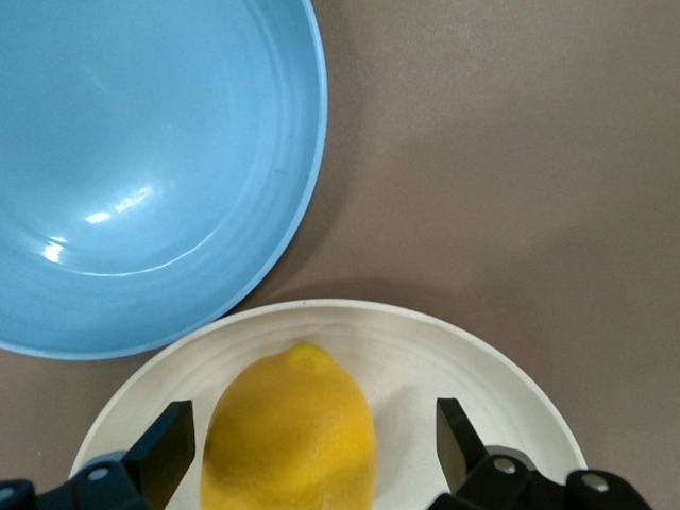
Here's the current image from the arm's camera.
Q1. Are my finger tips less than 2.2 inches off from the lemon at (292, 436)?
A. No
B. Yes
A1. B

